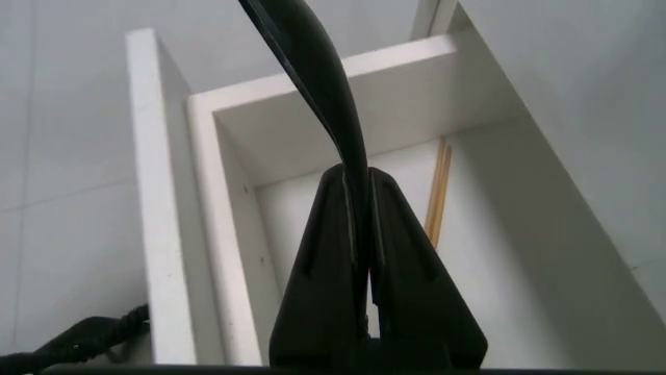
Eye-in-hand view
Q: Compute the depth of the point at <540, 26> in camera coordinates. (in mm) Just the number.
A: 166
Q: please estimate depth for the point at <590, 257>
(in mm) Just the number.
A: 323
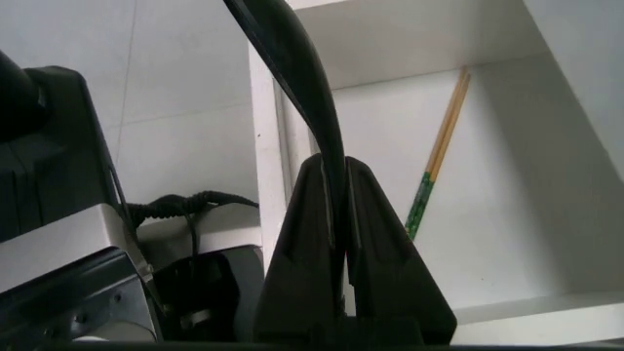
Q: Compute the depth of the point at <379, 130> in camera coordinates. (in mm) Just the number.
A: 399
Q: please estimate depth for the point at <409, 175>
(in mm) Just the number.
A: 374
